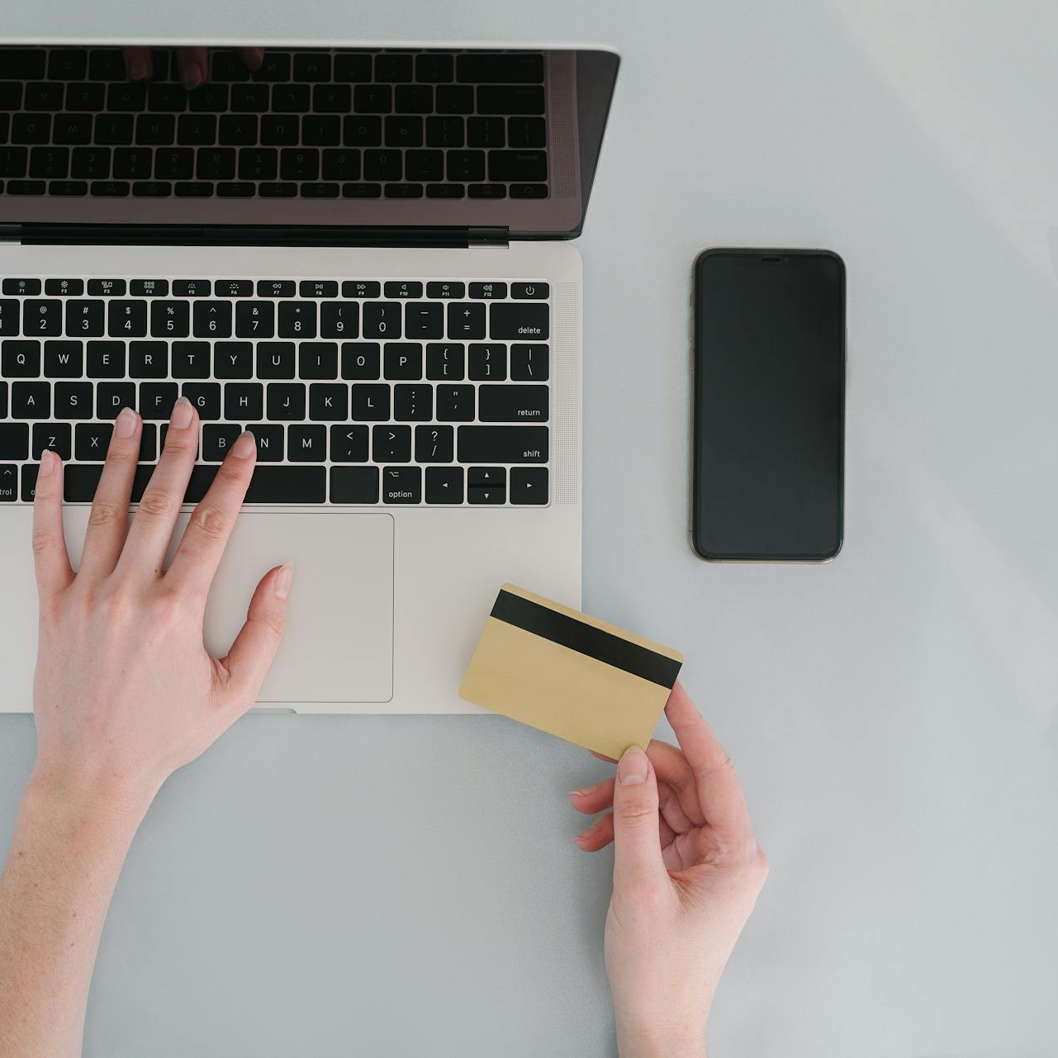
<question>How far does the laptop keyboard near x=249, y=373 lie from the point of view of this shot?
(A) 76.0 centimetres
(B) 53.4 centimetres</question>
<answer>B</answer>
<question>what depth is the gold credit card near x=570, y=673 at
(A) 52.9 centimetres
(B) 105.0 centimetres</question>
<answer>A</answer>
<question>For this image, determine the depth of the smartphone near x=768, y=405.
(A) 54.9 centimetres
(B) 90.0 centimetres</question>
<answer>A</answer>
<question>Distance of the laptop keyboard near x=249, y=373 relative to point x=294, y=824?
(A) 67.3 centimetres
(B) 30.5 centimetres
(C) 20.5 centimetres
(D) 45.3 centimetres</question>
<answer>C</answer>
<question>What distance is point x=294, y=824 from the camera at?
(A) 21.5 centimetres
(B) 34.5 centimetres
(C) 13.4 centimetres
(D) 55.4 centimetres</question>
<answer>D</answer>
<question>Checking: how far is the laptop screen near x=229, y=139 from my camera right now?
(A) 51.4 centimetres
(B) 218.3 centimetres
(C) 83.2 centimetres
(D) 134.8 centimetres</question>
<answer>A</answer>
